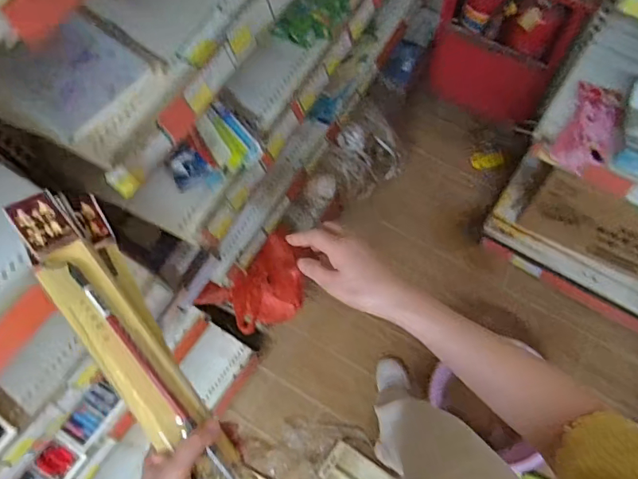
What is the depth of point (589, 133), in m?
1.04
